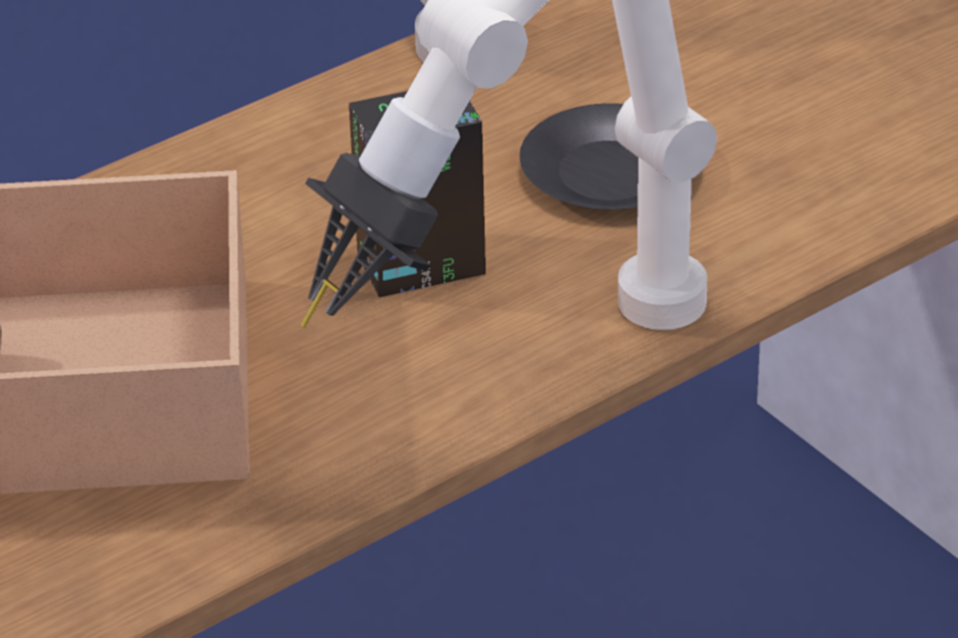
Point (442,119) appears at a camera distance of 2.32 m.
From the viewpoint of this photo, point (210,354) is 2.59 m away.
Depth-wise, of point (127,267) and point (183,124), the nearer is point (127,267).
